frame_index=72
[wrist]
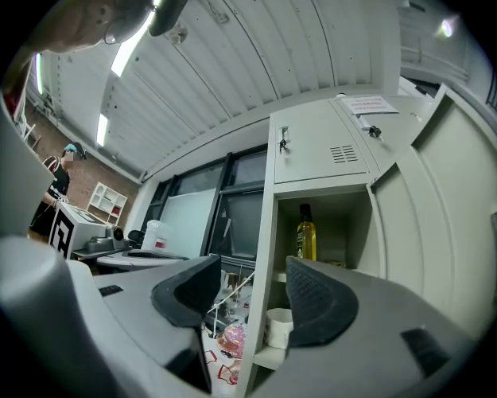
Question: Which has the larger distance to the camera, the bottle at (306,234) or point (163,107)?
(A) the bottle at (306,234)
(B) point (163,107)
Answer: B

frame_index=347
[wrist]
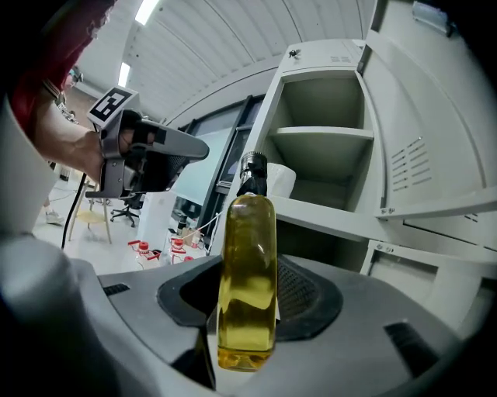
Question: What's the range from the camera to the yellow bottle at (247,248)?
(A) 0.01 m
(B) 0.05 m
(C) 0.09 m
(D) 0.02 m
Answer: C

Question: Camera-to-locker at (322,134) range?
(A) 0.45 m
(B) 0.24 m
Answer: B

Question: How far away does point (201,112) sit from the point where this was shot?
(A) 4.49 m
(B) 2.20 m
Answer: B

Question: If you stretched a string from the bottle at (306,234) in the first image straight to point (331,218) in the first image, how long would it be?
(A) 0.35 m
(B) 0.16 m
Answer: A

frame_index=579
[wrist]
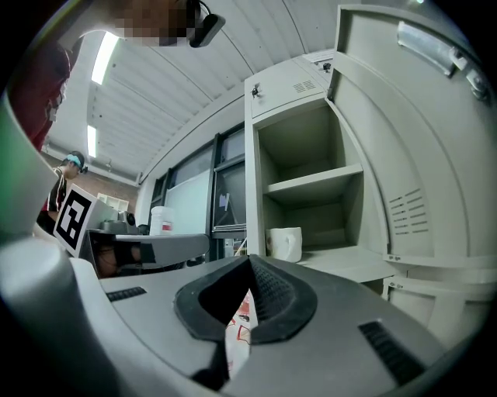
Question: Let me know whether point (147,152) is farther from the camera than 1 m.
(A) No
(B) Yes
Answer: B

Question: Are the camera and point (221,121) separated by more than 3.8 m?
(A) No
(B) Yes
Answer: A

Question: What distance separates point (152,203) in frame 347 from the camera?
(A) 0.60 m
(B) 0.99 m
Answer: B

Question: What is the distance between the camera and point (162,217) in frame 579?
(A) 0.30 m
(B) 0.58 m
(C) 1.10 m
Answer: C

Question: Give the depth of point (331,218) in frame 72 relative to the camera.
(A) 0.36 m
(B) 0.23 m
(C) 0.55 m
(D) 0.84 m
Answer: C

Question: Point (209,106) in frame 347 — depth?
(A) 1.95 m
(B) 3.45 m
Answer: A

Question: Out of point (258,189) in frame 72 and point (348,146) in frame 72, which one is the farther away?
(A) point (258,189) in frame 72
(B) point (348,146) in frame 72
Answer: A

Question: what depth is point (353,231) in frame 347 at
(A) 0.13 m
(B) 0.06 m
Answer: A

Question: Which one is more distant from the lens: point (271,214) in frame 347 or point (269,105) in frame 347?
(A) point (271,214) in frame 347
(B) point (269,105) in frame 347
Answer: B

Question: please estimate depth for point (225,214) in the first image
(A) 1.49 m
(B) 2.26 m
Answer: A

